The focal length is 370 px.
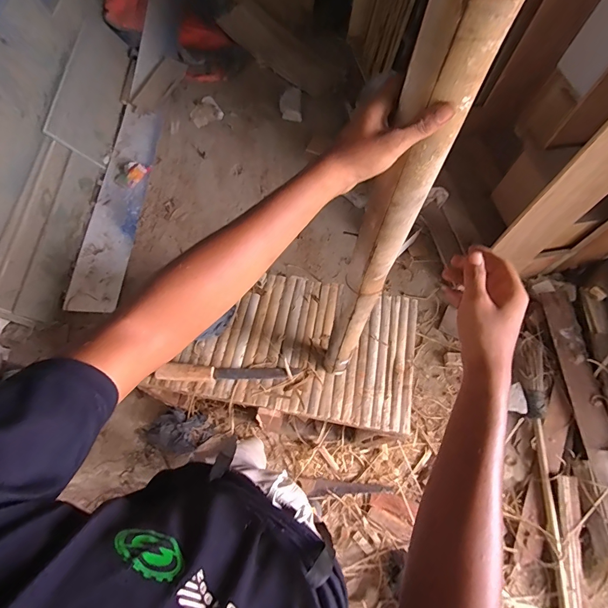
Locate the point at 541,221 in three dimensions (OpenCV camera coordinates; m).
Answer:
(0.809, -0.281, 1.250)

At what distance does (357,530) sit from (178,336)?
1240 mm

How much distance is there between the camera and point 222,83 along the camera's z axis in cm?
216.2

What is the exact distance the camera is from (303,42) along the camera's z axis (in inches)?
84.56

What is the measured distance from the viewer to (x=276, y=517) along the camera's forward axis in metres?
0.480

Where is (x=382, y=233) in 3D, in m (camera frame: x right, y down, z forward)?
(0.108, -0.097, 0.504)

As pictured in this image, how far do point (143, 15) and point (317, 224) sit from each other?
5.715 feet

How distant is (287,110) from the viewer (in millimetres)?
2018

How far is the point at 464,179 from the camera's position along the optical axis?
2118mm

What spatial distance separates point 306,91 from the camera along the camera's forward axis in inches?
83.64

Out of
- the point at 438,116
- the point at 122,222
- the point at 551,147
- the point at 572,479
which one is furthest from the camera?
the point at 122,222

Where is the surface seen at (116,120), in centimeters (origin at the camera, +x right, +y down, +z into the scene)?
(-99.1, -97.1, 194.5)

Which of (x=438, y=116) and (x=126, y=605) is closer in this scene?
(x=126, y=605)

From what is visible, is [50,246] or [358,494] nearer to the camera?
[358,494]

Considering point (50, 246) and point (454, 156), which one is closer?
point (50, 246)

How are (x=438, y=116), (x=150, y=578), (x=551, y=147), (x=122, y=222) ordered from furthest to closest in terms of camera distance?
1. (x=122, y=222)
2. (x=551, y=147)
3. (x=438, y=116)
4. (x=150, y=578)

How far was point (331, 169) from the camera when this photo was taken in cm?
37.0

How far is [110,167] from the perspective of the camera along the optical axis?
1.869m

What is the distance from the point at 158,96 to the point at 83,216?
0.846m

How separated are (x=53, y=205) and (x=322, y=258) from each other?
1.219m

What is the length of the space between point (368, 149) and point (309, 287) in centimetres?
79.3

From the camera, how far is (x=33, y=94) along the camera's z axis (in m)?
1.614

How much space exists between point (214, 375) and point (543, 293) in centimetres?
138.2
